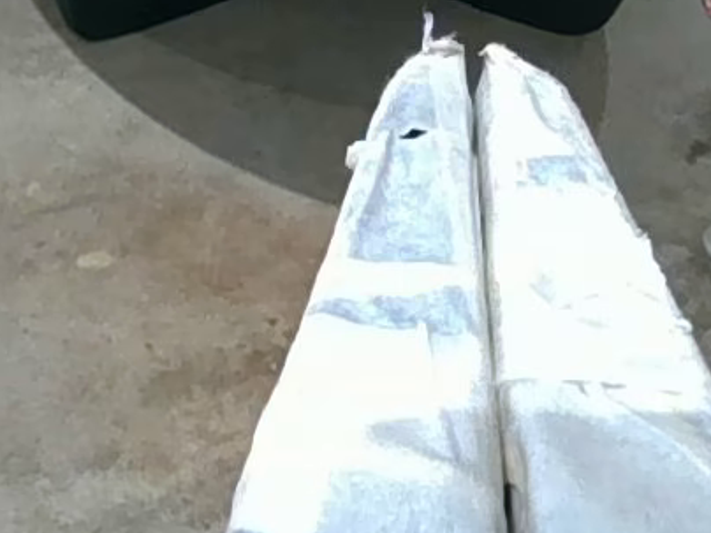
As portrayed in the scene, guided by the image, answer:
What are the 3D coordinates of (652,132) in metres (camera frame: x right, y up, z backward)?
(0.296, 0.134, -1.130)

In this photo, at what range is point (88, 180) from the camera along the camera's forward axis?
3.238 ft

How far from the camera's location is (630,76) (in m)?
1.183

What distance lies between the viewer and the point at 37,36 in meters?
1.090

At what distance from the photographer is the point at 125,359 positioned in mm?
879

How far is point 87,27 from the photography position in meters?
1.081

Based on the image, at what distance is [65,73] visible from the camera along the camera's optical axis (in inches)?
41.89

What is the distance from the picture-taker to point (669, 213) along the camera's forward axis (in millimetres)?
1060

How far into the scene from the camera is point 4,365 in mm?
861

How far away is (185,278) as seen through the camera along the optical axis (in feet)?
3.065

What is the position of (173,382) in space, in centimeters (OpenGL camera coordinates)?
(-13.8, -8.6, -87.4)

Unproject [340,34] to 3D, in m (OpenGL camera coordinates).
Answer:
(-0.016, 0.240, -1.160)

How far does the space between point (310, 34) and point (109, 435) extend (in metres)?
0.494
